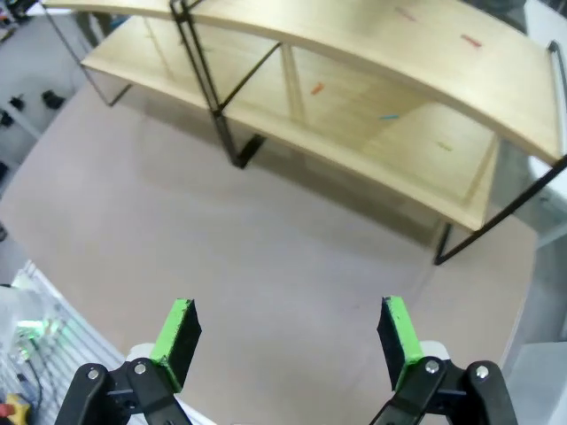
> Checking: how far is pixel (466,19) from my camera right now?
11 in, roughly.
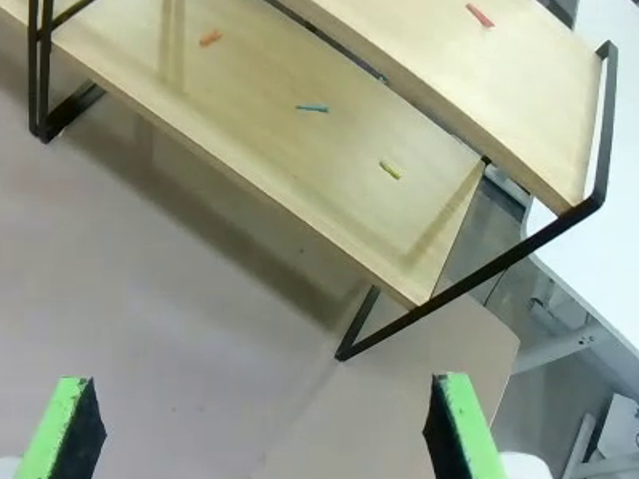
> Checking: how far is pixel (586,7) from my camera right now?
49 in, roughly.
